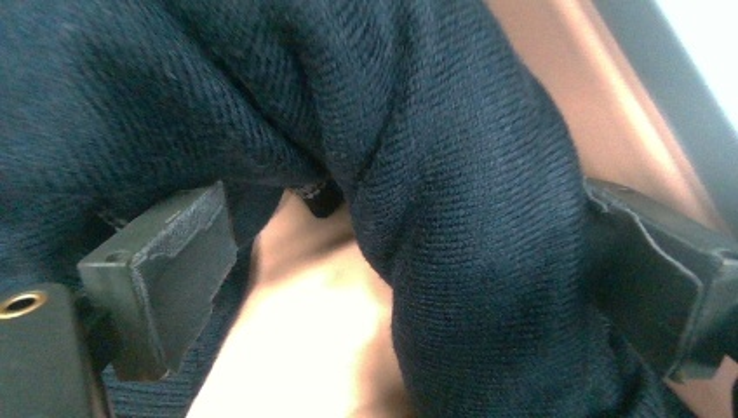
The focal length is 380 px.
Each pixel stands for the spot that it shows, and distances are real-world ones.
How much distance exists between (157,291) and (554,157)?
0.079 metres

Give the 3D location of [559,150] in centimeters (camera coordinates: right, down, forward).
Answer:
(3.9, -1.2, 7.6)

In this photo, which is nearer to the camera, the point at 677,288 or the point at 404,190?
the point at 677,288

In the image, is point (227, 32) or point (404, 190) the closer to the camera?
point (227, 32)

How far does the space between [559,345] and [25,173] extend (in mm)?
115

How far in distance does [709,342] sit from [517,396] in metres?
0.037

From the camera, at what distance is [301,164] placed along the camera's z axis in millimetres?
88

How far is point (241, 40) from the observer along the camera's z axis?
6.8 centimetres

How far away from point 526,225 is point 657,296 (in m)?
0.025

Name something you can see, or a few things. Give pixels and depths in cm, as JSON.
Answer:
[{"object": "cloth", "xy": [453, 175], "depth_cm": 8.6}]

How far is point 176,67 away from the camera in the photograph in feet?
0.227

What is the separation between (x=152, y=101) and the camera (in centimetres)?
7.3

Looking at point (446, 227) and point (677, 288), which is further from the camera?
point (446, 227)

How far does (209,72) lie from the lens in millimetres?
72

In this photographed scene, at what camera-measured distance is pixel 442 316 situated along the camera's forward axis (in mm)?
83

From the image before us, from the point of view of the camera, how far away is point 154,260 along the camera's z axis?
2.58 inches

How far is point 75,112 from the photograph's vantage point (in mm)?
72

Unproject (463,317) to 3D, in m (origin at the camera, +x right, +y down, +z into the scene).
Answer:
(0.021, 0.024, 0.082)
